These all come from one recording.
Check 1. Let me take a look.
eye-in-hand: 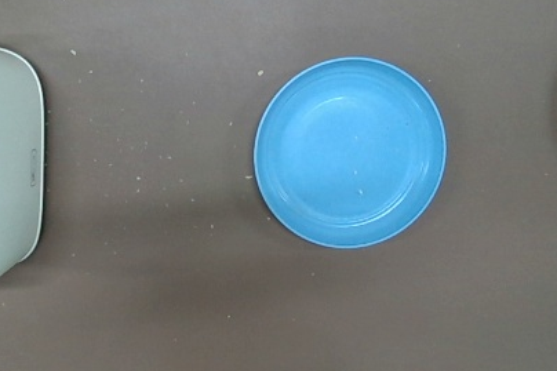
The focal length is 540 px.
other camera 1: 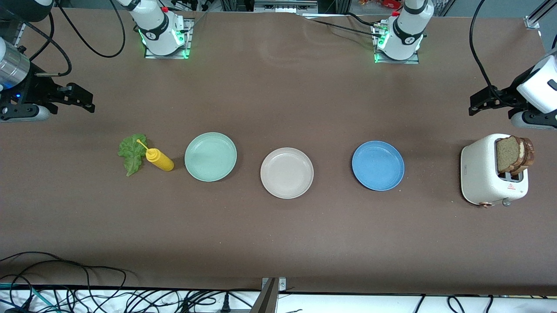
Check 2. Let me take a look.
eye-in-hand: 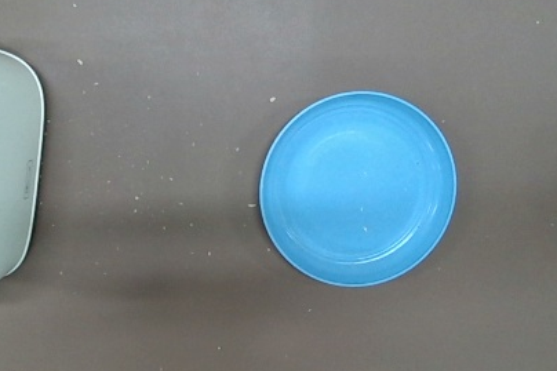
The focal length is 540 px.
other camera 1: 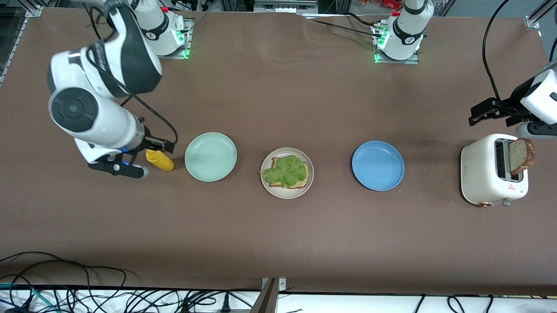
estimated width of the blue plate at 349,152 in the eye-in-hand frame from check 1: 199 mm
